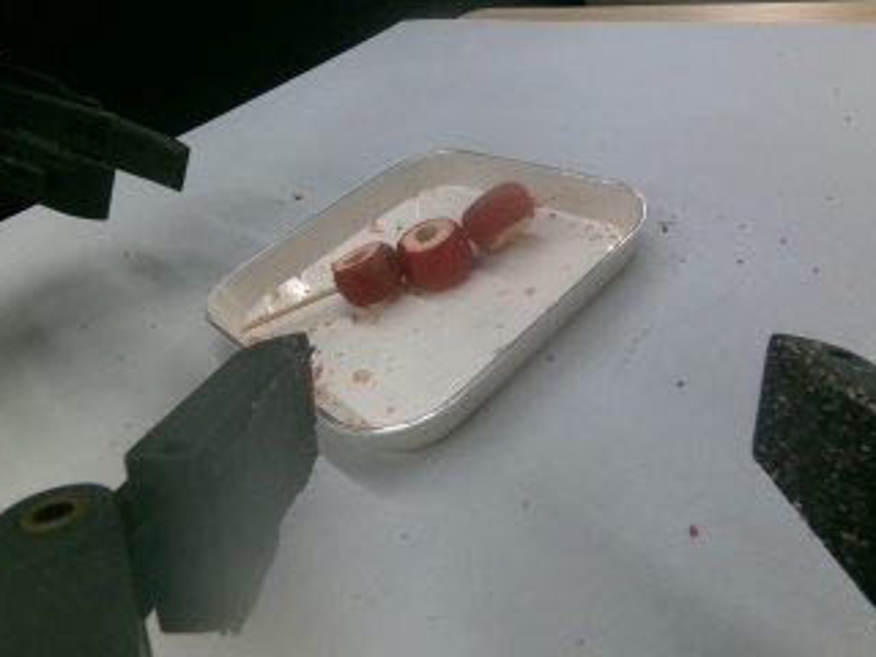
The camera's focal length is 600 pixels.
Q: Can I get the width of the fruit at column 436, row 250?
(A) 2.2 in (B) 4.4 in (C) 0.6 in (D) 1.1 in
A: (D)
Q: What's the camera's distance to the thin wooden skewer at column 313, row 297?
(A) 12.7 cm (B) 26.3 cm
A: (B)
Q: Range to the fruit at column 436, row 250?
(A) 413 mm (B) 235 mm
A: (B)
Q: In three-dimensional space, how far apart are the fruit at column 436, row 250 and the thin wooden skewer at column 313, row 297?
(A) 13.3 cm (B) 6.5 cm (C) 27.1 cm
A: (B)
